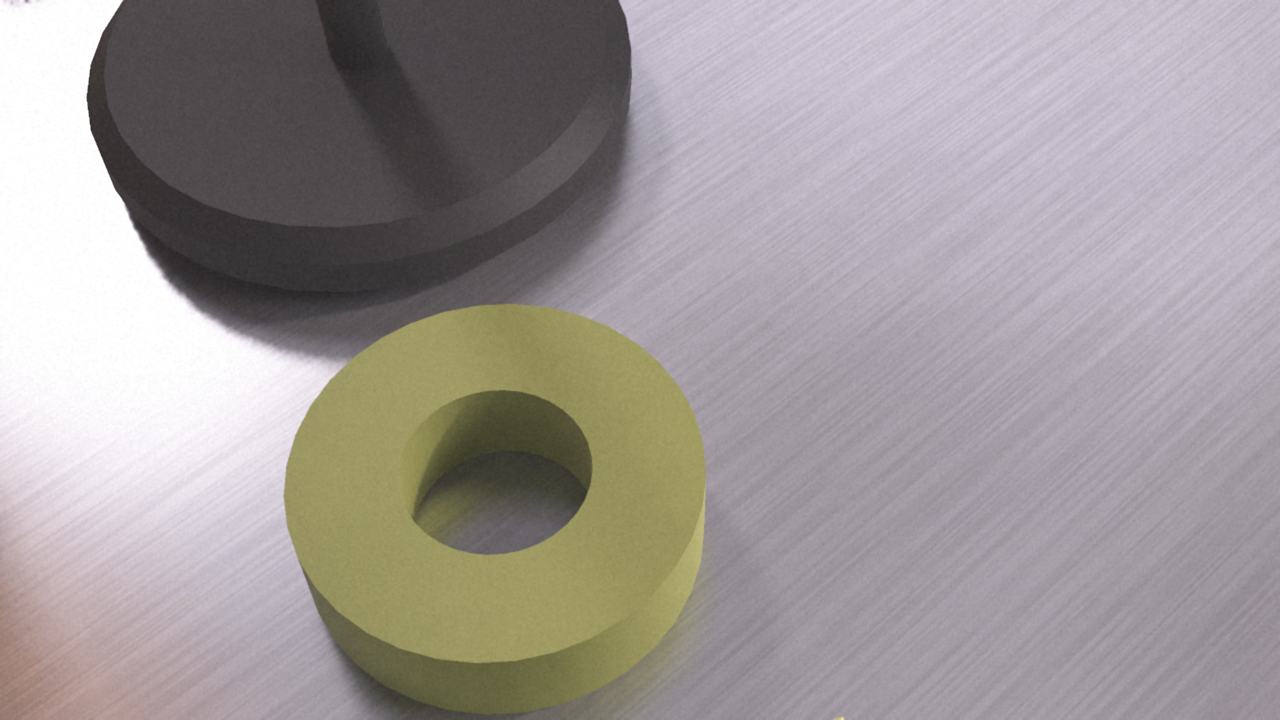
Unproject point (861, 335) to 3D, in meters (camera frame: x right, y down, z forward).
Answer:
(0.042, -0.005, 0.302)

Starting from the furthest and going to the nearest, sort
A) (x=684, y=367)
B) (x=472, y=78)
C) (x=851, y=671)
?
1. (x=472, y=78)
2. (x=684, y=367)
3. (x=851, y=671)

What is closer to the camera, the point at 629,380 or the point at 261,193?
the point at 629,380

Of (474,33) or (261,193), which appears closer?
(261,193)

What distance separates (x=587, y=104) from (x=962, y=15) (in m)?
0.10

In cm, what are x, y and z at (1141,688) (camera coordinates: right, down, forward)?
(8.1, 5.3, 25.9)

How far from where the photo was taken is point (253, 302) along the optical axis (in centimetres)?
30.8

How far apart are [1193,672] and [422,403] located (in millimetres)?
135

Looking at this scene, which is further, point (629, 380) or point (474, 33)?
point (474, 33)

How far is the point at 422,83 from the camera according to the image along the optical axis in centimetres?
31.8

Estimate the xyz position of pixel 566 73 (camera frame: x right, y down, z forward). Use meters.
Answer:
(-0.015, -0.057, 0.319)

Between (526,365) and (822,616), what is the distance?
66mm

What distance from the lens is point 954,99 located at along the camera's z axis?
33.9cm

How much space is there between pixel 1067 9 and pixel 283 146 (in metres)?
0.17

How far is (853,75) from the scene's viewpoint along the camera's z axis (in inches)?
13.52

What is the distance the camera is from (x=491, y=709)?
256mm

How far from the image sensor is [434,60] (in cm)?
32.2

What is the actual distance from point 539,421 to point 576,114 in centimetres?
6.8

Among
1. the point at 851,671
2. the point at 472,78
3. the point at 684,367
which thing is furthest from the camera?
the point at 472,78

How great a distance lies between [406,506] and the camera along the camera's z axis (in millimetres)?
271

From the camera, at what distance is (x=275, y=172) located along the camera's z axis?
0.997 ft

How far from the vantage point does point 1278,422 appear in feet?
0.95

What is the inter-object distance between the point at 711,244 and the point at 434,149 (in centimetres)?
5.7
